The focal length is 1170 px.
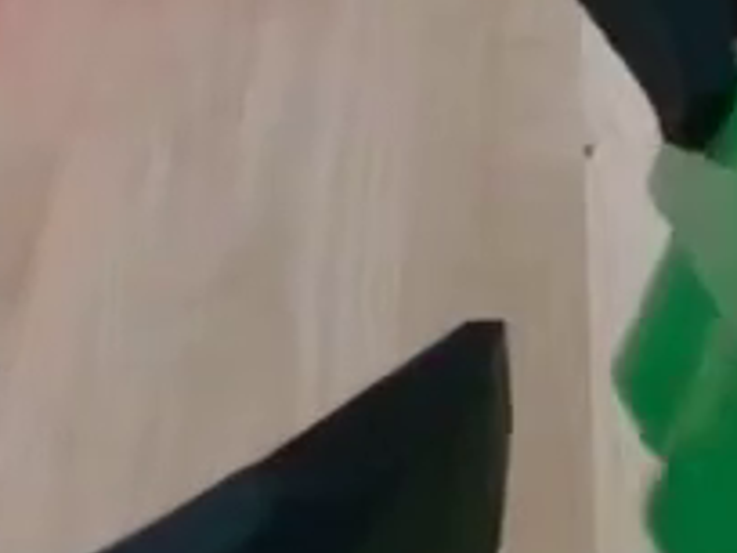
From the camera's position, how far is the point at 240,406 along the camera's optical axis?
289mm

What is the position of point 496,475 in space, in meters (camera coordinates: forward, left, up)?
(0.098, -0.011, -0.016)

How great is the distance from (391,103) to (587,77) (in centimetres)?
5.4

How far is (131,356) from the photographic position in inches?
11.78

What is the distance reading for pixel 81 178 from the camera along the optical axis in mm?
326

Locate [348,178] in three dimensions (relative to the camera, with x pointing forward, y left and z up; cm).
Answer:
(31.4, 0.4, 2.6)

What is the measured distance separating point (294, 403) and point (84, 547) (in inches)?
2.06

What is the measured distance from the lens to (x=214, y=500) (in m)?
0.075

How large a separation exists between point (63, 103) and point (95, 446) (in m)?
0.100

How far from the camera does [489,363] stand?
0.316ft

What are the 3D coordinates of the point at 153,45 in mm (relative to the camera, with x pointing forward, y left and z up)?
(344, 58, 65)

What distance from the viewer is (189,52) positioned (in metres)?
0.341

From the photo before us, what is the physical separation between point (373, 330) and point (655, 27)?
20.0 cm

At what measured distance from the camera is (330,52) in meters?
0.334

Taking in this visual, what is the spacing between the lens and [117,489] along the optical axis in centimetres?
28.4

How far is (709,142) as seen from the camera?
0.320ft
